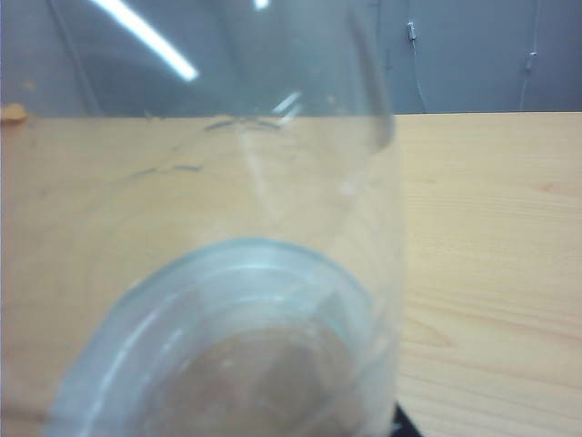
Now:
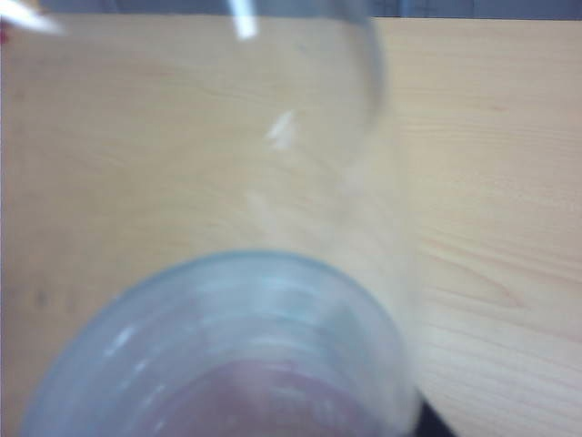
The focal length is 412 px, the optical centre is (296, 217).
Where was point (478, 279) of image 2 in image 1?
[411, 323]
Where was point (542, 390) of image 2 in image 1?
[469, 420]
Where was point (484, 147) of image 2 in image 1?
[418, 212]
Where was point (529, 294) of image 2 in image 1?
[457, 334]
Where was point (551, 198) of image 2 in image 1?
[476, 251]
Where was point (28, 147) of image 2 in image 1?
out of view
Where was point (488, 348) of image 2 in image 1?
[419, 384]
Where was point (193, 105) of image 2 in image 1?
[160, 187]
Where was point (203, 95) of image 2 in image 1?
[170, 178]
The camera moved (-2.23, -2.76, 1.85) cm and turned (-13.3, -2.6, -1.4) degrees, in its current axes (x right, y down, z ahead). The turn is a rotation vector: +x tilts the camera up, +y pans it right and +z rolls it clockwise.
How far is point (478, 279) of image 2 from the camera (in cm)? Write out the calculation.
Same point in image 1: (411, 323)
Lens distortion: small
Corrected for the turn = (411, 323) rotated by (13.3, 2.6, 1.4) degrees = (426, 229)
Parallax in x = 426 - 478 = -52 px
Pixels from centre = 426 - 296 = 130 px
Depth = (focal length × move right - pixels from centre × move ahead) / parallax = (412 × (-2.23) - 130 × 1.85) / (-52) = (-918.76 - 240.5) / (-52) = -1159.26 / (-52) = 22.3 cm
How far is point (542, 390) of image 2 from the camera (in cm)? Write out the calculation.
Same point in image 1: (469, 420)
Lens distortion: small
Corrected for the turn = (469, 420) rotated by (13.3, 2.6, 1.4) degrees = (473, 318)
Parallax in y = 318 - 390 = -72 px
Pixels from centre = 318 - 217 = 101 px
Depth = (focal length × move down - pixels from centre × move ahead) / parallax = (412 × (-2.76) - 101 × 1.85) / (-72) = (-1137.12 - 186.85) / (-72) = -1323.97 / (-72) = 18.4 cm
